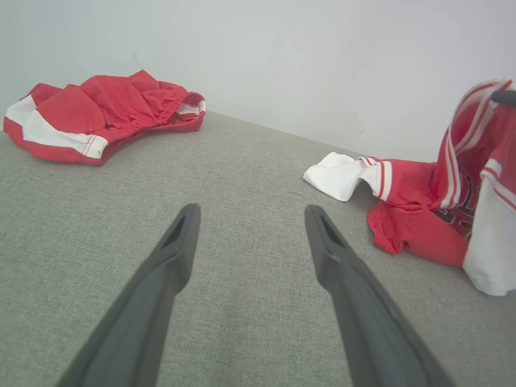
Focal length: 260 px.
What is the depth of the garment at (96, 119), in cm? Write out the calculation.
Actual size: about 24.2 cm
Edge pixels: (6, 132), (204, 105)
Apparent size = sqrt((204 - 6)^2 + (132 - 105)^2) = 200 px
Depth = focal length * actual size / apparent size = 260 * 24.2 / 200 = 31.5 cm
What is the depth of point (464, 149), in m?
0.261
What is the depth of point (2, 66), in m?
0.647
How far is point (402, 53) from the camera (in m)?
0.564
